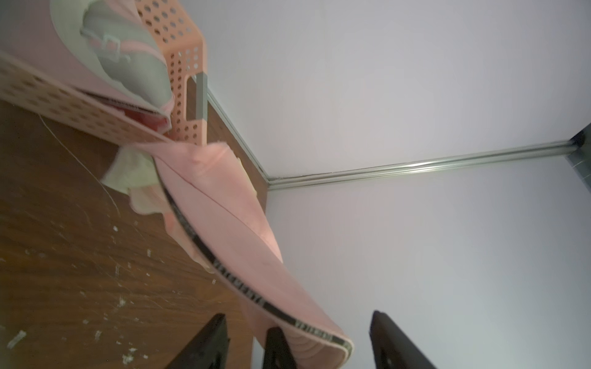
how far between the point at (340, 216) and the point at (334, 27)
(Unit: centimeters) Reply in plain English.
I'd say 48.4 centimetres.
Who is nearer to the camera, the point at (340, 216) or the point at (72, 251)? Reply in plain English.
Pretty sure it's the point at (72, 251).
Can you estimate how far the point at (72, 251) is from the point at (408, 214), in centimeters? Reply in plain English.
Around 72.8 centimetres, point to point.
